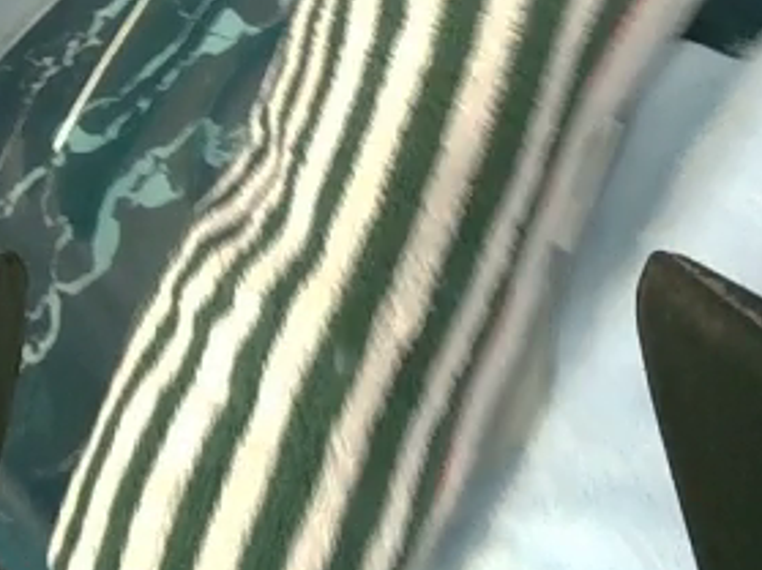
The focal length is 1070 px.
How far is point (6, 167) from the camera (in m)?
0.428
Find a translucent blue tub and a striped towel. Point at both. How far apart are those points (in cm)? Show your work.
Translucent blue tub: at (47, 55), depth ≈ 43.1 cm
Striped towel: at (334, 336), depth ≈ 22.2 cm
Offset across the image ≈ 13.9 cm
Depth offset = 43.1 - 22.2 = 20.9 cm
Straight-line distance = √(offset across the image² + depth offset²) = √(13.9² + 20.9²) = 25.1 cm
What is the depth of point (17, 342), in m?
0.146
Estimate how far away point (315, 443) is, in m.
0.220
